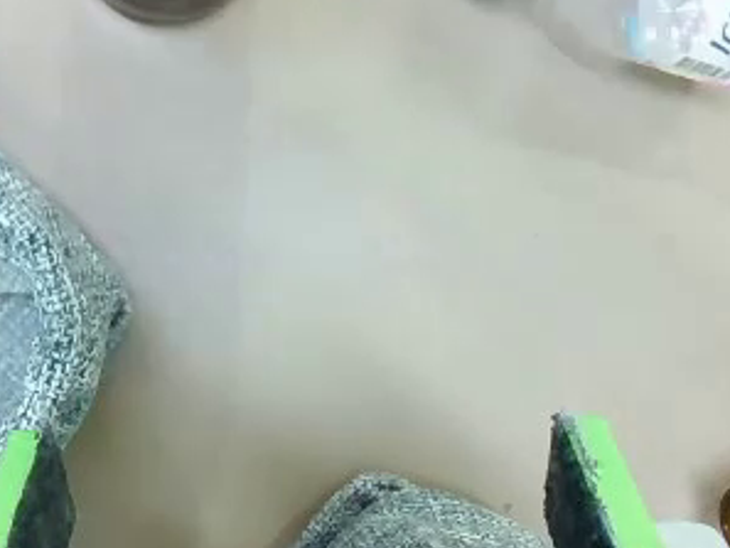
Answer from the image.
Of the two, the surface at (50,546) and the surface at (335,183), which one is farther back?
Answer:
surface at (335,183)
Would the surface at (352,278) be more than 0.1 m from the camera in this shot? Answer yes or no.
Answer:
yes
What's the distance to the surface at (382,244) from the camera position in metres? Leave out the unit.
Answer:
0.267
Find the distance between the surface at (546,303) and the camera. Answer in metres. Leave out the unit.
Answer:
0.279
